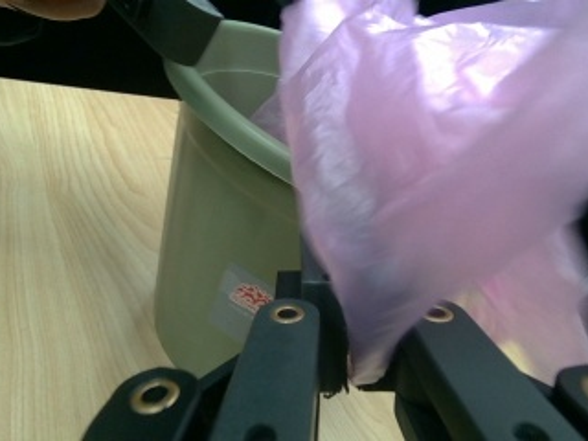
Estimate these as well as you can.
Who is nearer to the camera, the surface at (140, 22) or the surface at (214, 331)?
(A) the surface at (214, 331)
(B) the surface at (140, 22)
B

What's the depth to the surface at (120, 113)?
(A) 262 mm
(B) 135 mm
(C) 507 mm
(D) 70 mm
C

The surface at (313, 153) and the surface at (256, 294): which of them is farther from the lens?
(A) the surface at (313, 153)
(B) the surface at (256, 294)
B

How far is the surface at (217, 204) from where the picture was taken?
(A) 395 mm
(B) 187 mm
B

